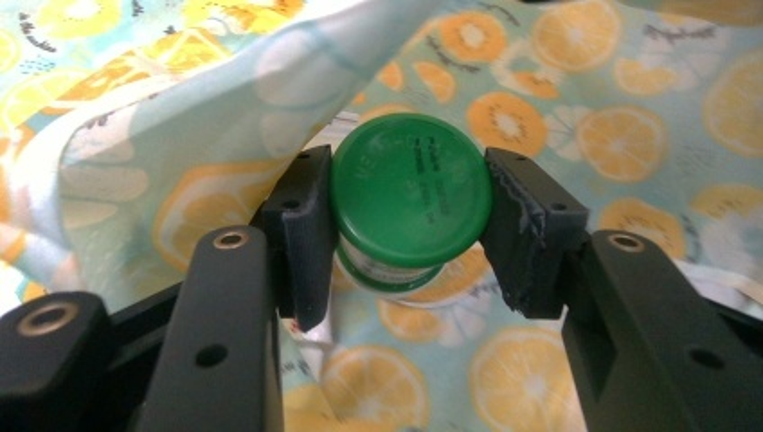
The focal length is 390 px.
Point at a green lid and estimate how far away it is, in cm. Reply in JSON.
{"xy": [409, 197], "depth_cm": 8.8}
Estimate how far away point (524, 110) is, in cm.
23.4
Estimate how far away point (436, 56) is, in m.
0.247
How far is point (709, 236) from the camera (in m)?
0.201
